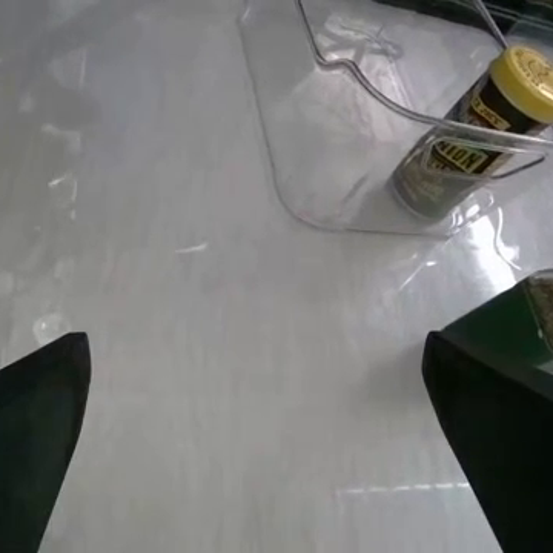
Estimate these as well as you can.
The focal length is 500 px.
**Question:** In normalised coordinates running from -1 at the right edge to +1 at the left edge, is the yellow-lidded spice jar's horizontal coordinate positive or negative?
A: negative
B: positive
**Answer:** A

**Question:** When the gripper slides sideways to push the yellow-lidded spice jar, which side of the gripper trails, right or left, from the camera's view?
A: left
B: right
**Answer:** A

